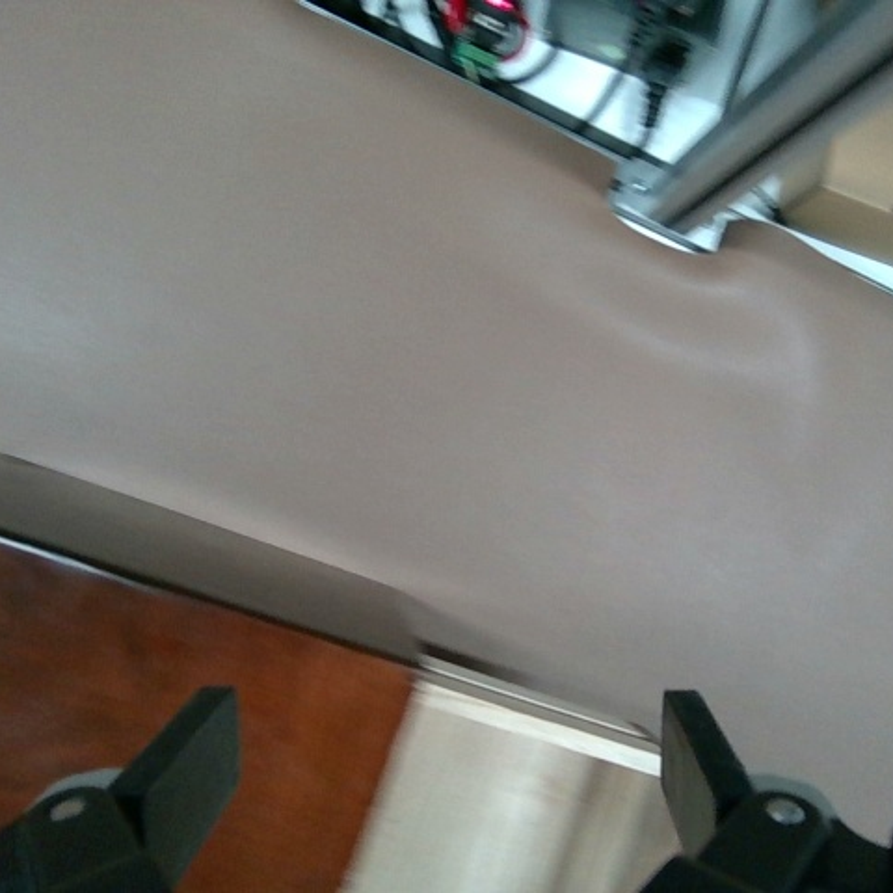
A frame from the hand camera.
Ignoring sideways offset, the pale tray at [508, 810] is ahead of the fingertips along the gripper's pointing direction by 31.6 cm.
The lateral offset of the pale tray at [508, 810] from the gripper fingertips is 1.9 cm right.
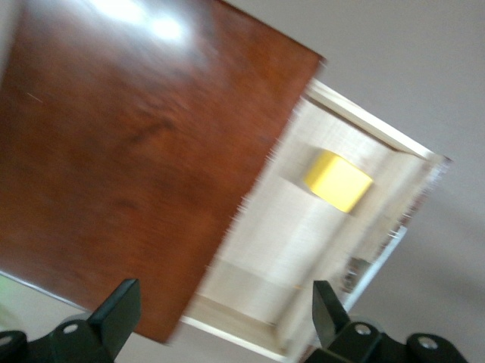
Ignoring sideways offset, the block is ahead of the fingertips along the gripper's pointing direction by 16.2 cm.
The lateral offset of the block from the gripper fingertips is 11.3 cm right.
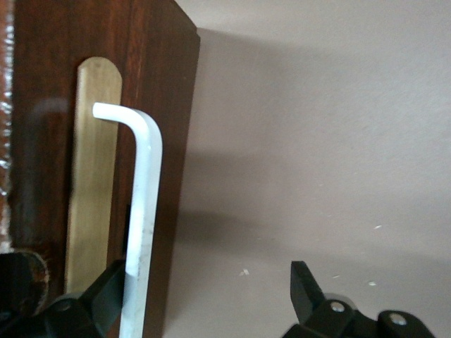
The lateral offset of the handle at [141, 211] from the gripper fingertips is 3.0 cm left.
